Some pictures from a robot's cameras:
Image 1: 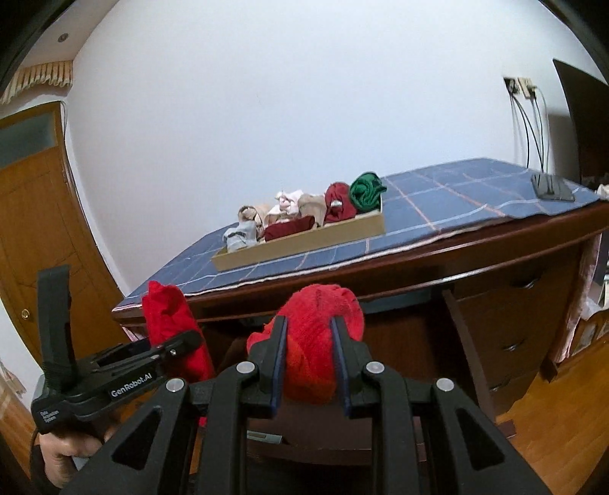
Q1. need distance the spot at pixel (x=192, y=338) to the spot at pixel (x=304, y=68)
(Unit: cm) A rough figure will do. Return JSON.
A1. {"value_cm": 81}

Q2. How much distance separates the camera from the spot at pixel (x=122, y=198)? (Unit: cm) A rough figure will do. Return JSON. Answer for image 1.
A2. {"value_cm": 98}

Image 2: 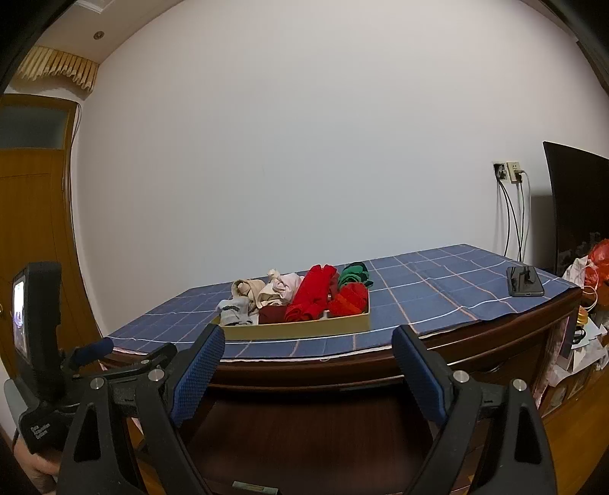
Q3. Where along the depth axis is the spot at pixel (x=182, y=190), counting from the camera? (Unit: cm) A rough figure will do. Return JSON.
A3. {"value_cm": 87}

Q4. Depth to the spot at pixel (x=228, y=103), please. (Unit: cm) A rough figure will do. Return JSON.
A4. {"value_cm": 75}

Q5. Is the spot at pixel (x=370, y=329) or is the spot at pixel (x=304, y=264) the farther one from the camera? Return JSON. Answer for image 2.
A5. {"value": "spot at pixel (x=304, y=264)"}

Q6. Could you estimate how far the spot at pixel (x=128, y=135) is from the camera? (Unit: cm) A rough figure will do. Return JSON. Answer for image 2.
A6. {"value_cm": 83}

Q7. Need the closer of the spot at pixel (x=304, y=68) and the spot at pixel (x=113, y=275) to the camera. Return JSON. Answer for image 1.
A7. {"value": "spot at pixel (x=304, y=68)"}

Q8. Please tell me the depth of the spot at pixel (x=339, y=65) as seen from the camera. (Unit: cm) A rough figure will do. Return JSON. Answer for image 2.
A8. {"value_cm": 66}

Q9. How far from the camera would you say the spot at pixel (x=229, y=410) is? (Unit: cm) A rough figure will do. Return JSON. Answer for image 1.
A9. {"value_cm": 5}

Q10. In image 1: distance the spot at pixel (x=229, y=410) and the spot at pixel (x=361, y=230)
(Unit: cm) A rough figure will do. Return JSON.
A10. {"value_cm": 28}

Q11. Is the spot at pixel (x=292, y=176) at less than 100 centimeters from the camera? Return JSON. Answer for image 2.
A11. {"value": true}

